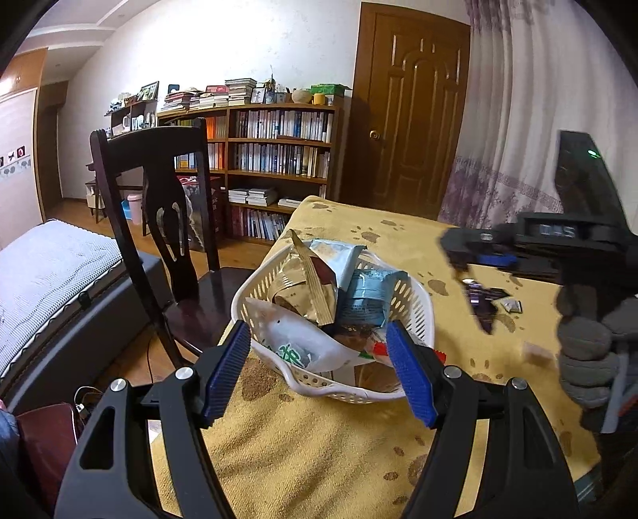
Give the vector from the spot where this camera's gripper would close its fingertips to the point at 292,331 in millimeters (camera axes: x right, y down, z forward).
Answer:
(-17, 17, 47)

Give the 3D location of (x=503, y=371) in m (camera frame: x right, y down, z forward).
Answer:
(0.244, 0.143, 0.228)

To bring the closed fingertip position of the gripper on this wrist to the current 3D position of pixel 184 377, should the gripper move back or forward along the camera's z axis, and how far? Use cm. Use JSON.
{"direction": "back", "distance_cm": 6.2}

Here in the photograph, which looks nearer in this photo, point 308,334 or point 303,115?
point 308,334

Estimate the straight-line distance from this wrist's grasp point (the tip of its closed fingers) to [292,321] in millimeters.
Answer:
52

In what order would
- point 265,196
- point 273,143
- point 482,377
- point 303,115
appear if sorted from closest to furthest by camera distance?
point 482,377 < point 303,115 < point 273,143 < point 265,196

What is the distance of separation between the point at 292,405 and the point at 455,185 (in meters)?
1.628

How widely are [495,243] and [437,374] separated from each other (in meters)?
0.108

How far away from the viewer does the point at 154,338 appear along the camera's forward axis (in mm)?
966

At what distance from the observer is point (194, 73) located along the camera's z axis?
1530 mm

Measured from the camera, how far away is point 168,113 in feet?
5.002

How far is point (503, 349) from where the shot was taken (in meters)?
0.258

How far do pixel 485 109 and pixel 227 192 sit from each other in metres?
1.931

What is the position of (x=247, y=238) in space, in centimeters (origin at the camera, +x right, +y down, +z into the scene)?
(-58.4, -19.4, 200.0)

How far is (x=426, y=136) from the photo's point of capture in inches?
58.75

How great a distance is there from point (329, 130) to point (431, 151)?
76.2cm

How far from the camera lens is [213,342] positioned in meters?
0.583

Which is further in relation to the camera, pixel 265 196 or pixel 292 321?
pixel 265 196

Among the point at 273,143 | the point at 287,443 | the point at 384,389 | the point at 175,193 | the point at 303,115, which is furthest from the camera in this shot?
the point at 273,143

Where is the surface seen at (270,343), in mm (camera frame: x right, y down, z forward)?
(-37, 65, 186)

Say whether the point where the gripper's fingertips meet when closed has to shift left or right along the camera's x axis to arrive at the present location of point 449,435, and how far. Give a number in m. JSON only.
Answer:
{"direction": "right", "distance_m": 0.036}

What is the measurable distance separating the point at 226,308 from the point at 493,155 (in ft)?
5.134

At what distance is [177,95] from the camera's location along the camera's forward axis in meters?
1.451

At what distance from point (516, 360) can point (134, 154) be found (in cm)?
84.7

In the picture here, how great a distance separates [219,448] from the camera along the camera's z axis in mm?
128

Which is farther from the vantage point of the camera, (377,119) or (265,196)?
(265,196)

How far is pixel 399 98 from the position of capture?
1398 mm
